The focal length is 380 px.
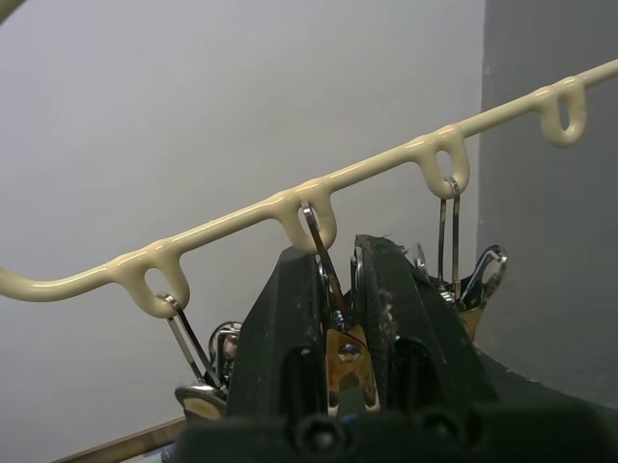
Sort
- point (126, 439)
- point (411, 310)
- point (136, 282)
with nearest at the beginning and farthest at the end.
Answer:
point (411, 310), point (136, 282), point (126, 439)

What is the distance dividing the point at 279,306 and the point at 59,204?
0.767 meters

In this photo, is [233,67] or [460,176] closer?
[460,176]

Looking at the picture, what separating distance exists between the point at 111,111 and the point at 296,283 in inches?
28.52

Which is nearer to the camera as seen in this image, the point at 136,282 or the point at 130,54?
the point at 136,282

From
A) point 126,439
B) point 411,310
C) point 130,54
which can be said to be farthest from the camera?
point 126,439

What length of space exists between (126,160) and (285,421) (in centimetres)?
74.9

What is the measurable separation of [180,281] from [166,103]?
0.684 metres

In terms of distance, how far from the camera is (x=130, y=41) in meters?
0.649

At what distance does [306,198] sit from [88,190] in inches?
28.72

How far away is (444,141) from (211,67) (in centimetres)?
69.1

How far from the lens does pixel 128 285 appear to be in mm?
95

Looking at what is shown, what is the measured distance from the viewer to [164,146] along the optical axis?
712 millimetres

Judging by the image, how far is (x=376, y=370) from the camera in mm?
70

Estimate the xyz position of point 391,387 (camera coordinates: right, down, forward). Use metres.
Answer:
(0.014, 0.028, 0.066)

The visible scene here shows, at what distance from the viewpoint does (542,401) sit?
5.0cm

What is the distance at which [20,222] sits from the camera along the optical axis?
2.199 feet

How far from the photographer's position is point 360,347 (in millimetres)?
93

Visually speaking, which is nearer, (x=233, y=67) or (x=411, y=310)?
(x=411, y=310)

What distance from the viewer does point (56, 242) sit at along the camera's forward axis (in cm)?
70.0

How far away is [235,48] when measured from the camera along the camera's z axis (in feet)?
2.298

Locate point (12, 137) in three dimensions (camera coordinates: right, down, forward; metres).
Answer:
(-0.514, -0.154, 0.630)

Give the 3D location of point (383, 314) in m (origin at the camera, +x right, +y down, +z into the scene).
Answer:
(0.013, 0.016, 0.068)
